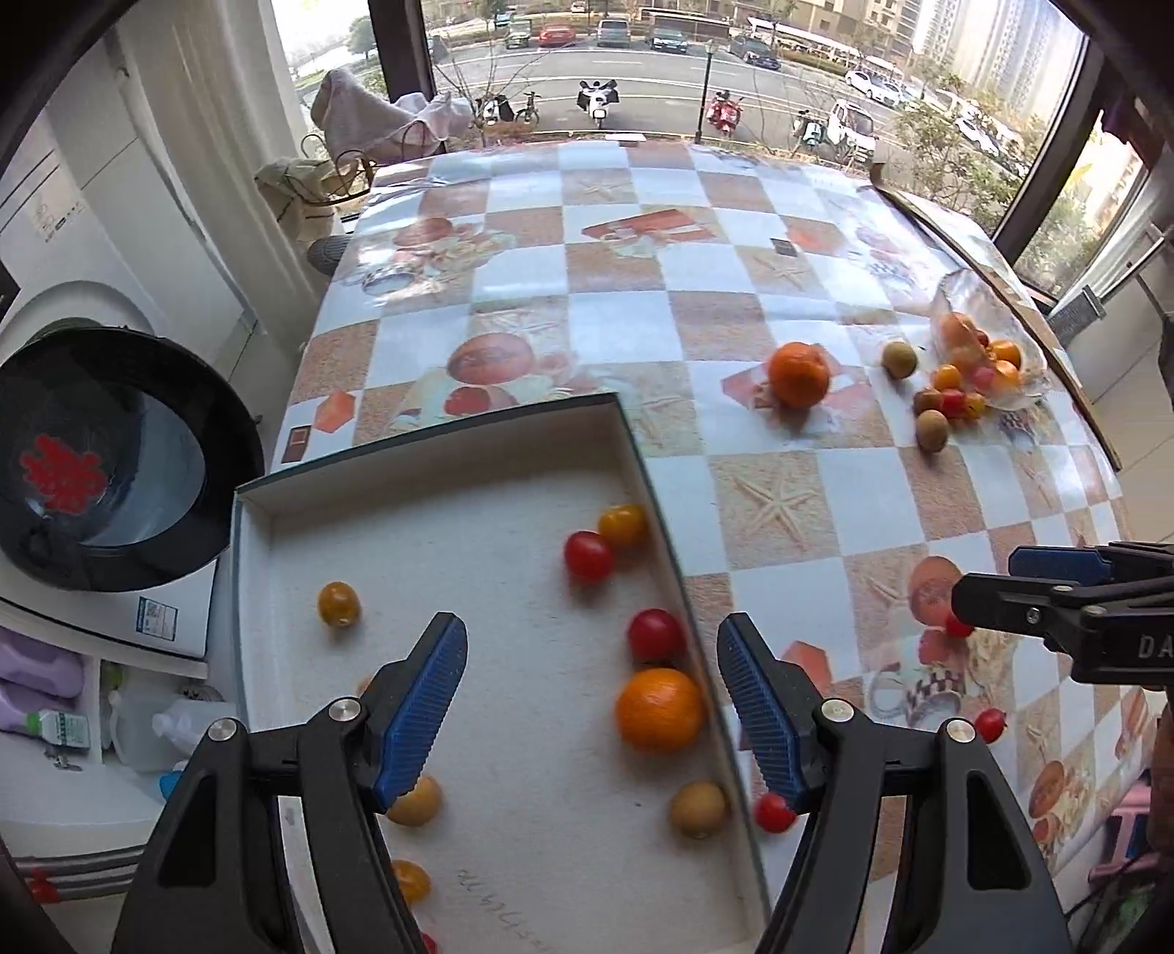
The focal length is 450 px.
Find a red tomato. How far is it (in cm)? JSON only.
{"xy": [588, 558], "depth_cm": 19.0}
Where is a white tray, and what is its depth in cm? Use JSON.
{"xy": [458, 518], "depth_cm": 21.4}
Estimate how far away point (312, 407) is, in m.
0.246
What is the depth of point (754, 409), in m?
0.244
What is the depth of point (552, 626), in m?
0.195
